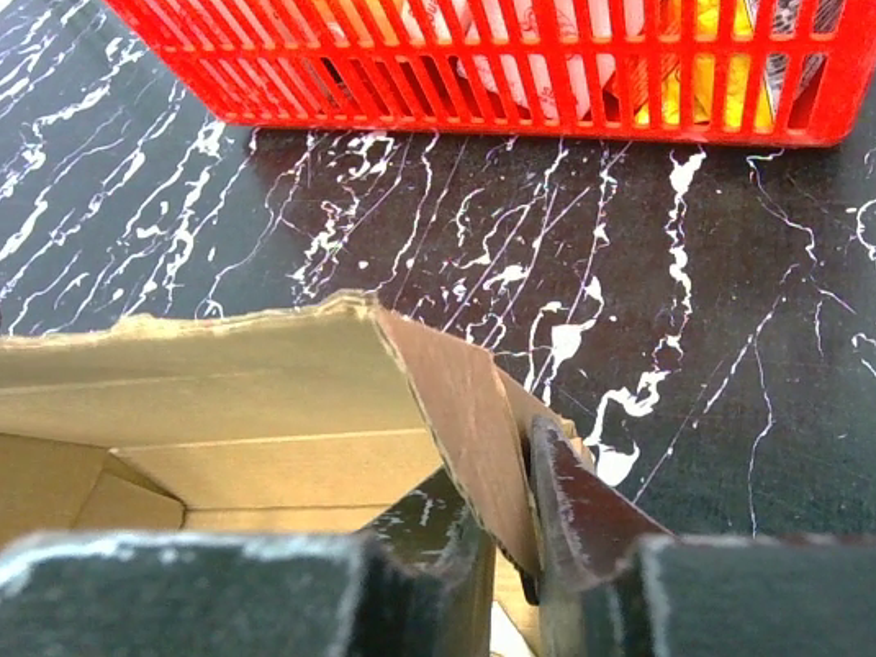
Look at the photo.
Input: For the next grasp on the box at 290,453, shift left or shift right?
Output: Left
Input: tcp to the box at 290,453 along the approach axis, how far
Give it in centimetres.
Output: 2.5 cm
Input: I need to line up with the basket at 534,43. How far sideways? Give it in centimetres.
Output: Right: 0.7 cm
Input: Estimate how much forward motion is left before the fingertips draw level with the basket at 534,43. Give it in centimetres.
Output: 20.7 cm
